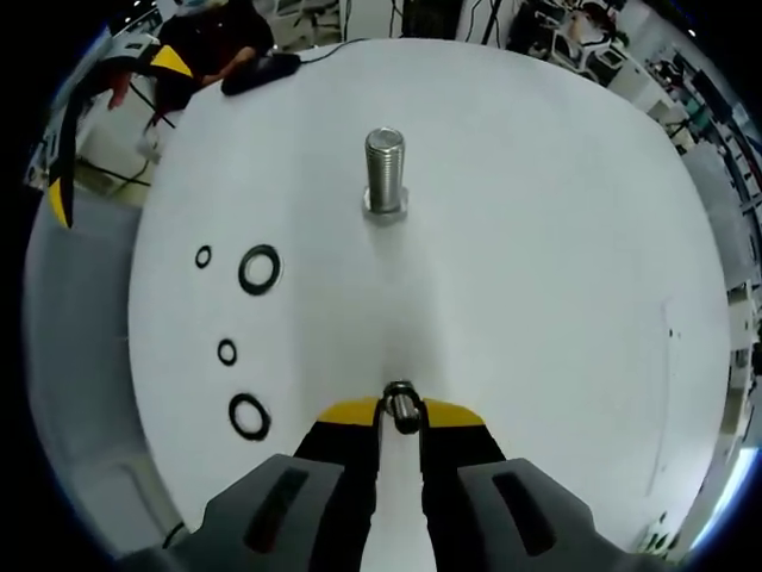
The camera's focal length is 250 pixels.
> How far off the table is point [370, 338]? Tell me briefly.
Point [370, 338] is 0.0in above the table.
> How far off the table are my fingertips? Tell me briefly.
To bring its tips level with the table, the hand must descend 0.7in.
